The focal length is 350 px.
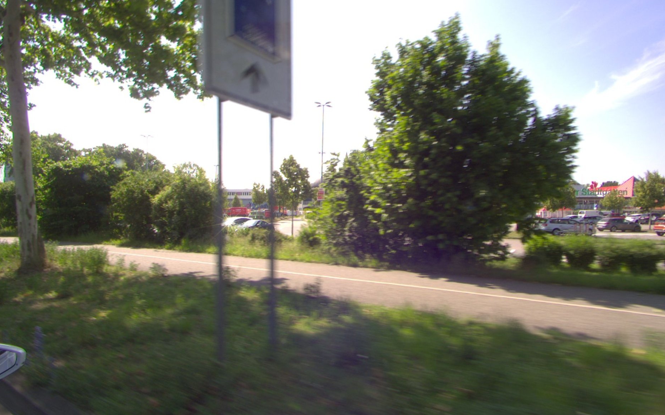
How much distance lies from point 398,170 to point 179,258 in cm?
778

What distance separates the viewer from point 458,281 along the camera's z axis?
7816mm

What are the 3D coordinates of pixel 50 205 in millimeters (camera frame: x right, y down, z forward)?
(-18242, -136, 22789)

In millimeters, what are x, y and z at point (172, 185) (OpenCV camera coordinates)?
(-7347, -945, 16181)

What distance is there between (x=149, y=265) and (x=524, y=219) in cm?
1099

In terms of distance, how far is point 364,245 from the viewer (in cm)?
1135

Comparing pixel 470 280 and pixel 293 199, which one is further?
pixel 293 199

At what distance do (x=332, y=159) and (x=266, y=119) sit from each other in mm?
9550

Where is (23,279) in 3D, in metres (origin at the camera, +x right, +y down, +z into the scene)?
(-5.86, 1.32, 6.67)

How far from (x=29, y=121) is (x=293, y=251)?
314 inches

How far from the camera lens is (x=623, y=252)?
1125cm

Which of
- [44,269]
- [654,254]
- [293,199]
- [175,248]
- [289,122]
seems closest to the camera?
[289,122]

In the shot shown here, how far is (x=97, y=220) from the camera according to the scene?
23.8 m

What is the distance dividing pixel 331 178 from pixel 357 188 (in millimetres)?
940

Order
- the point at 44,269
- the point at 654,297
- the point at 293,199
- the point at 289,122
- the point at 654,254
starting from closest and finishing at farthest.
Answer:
1. the point at 289,122
2. the point at 654,297
3. the point at 44,269
4. the point at 654,254
5. the point at 293,199

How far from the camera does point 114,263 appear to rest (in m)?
10.6

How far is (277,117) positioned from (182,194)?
14.1 meters

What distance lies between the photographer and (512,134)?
8.60m

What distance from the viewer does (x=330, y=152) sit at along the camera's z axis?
507 inches

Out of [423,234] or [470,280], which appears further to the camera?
[423,234]

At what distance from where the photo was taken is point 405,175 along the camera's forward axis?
9.04m

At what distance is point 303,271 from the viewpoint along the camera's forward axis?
30.1 feet

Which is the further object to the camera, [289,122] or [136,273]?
[136,273]
